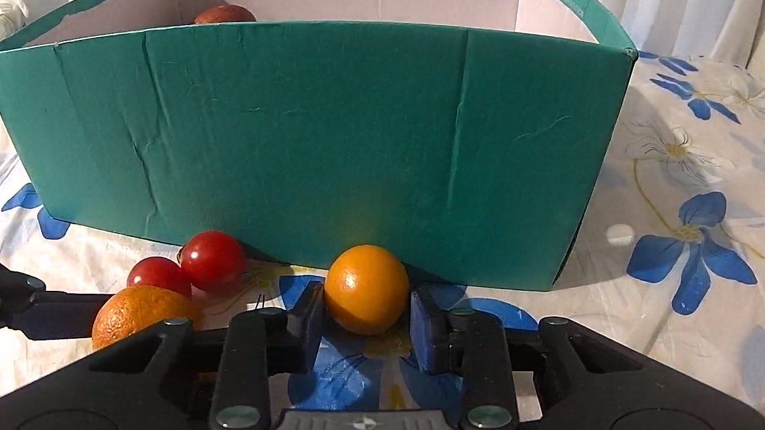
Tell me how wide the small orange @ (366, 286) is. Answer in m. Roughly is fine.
Maybe 0.03 meters.

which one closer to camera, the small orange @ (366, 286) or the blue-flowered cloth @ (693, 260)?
The small orange is closest.

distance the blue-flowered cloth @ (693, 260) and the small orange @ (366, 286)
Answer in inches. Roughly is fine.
About 7 inches.

